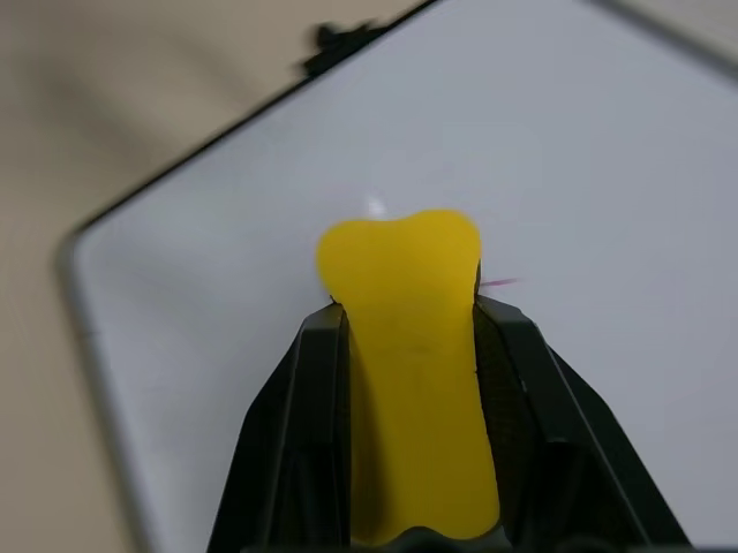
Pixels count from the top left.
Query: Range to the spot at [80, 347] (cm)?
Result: 13.9 centimeters, roughly.
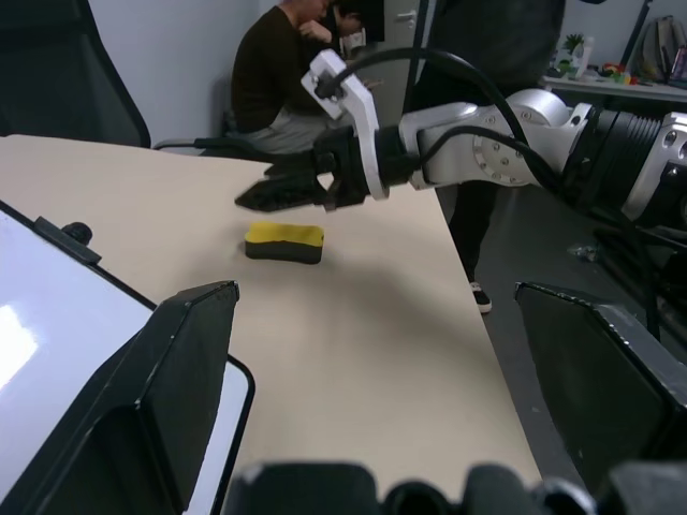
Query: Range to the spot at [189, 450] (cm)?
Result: 7.1 centimeters, roughly.
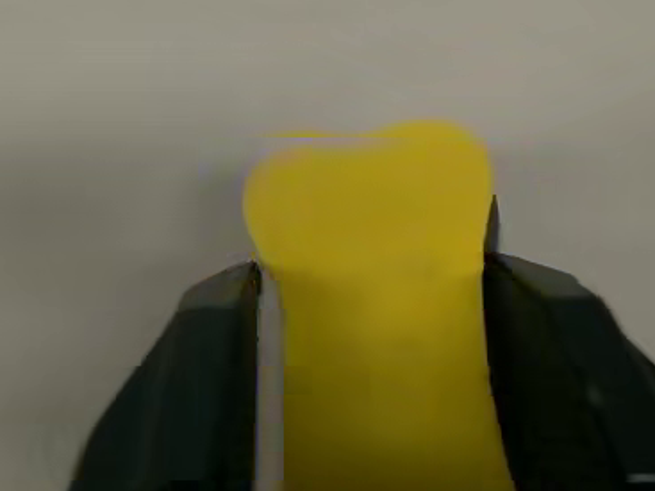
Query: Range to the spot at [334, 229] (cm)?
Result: 9.5 centimeters, roughly.
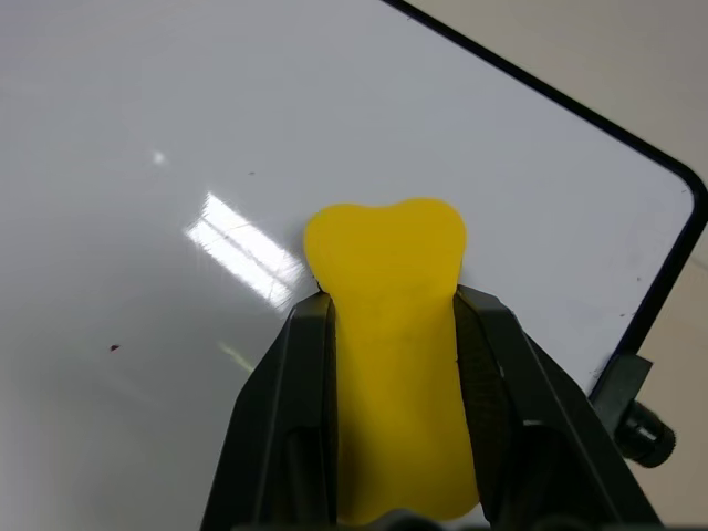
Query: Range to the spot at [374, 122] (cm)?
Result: 12.7 centimeters, roughly.
